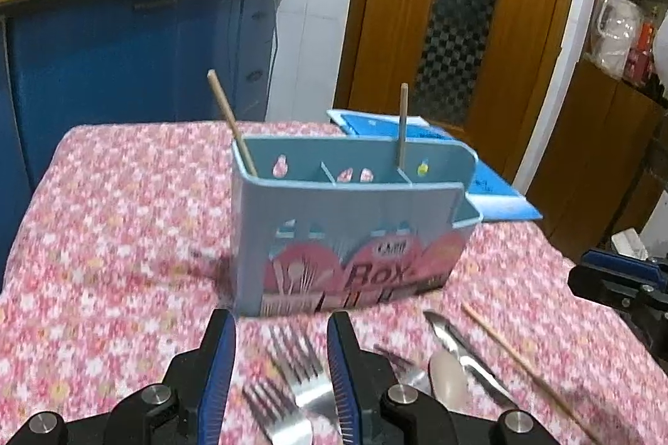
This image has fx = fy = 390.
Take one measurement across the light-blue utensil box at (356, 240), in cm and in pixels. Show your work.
Actual size ≈ 12.5 cm
Edge pixels: (356, 137), (356, 306)
Size in pixels = 306 - 137 = 169 px
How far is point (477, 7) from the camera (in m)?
1.150
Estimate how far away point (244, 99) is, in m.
1.351
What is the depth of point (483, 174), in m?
0.498
